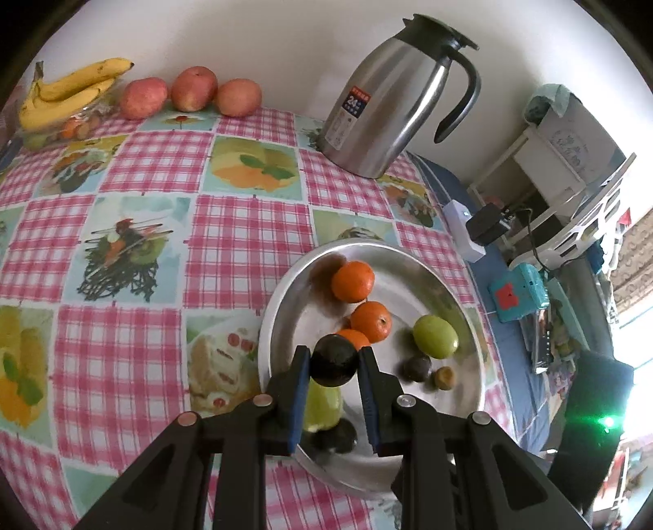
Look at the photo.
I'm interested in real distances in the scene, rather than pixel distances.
The segment joining point [468, 196] and point [422, 236] has a length of 33.7 cm.
Point [504, 175] and point [239, 313] sit about 75.7 cm from each other.
Out of point [138, 213] and point [504, 175], the one further from the camera is point [504, 175].
The direct distance between point [172, 288] and point [138, 213] works out to 9.3 cm.
Along the camera's viewing axis, point [239, 313] is 18.7 cm out.
In this image, point [468, 196] is behind point [172, 288] by roughly 37.3 cm.
The depth of point [422, 236] is 34.2 cm.
